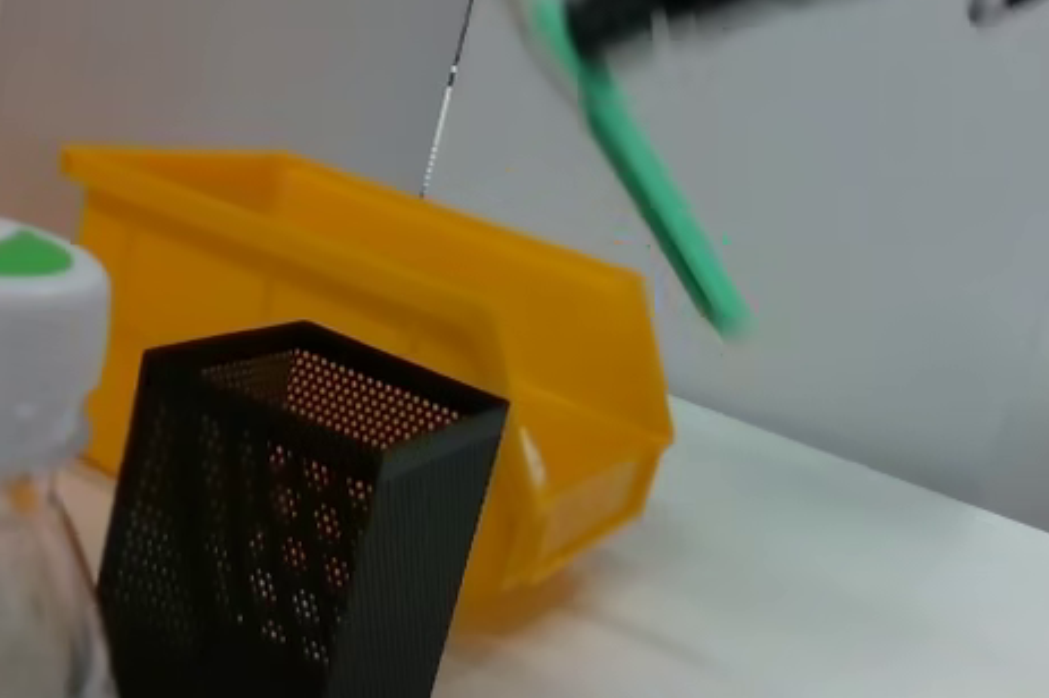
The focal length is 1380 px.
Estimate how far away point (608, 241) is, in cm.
92.5
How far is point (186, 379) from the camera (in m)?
0.339
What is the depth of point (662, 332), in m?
0.920
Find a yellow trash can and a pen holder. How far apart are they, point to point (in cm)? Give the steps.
Yellow trash can: pixel (211, 241), depth ~ 49.2 cm
Pen holder: pixel (302, 477), depth ~ 33.0 cm
Gap in the image plane ~ 9.4 cm
Depth gap = 49.2 - 33.0 = 16.2 cm
Straight-line distance = sqrt(gap in the image plane**2 + depth gap**2) = sqrt(9.4**2 + 16.2**2) = 18.7 cm
